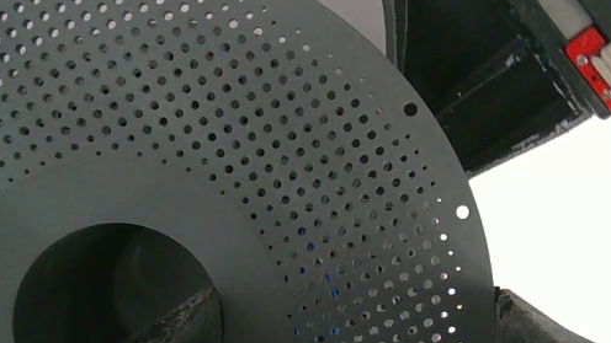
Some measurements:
The separation between the fingertips and the grey spool measures 8.6cm.
